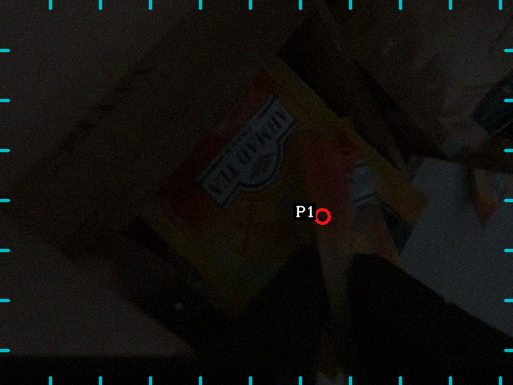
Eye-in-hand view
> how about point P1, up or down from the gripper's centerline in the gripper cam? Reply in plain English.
Going by the hand-eye camera, the hand must shift toward point P1 up.
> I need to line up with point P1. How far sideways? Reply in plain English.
Measured left/right from the fingertips, point P1 sits 0.4 cm to the left.
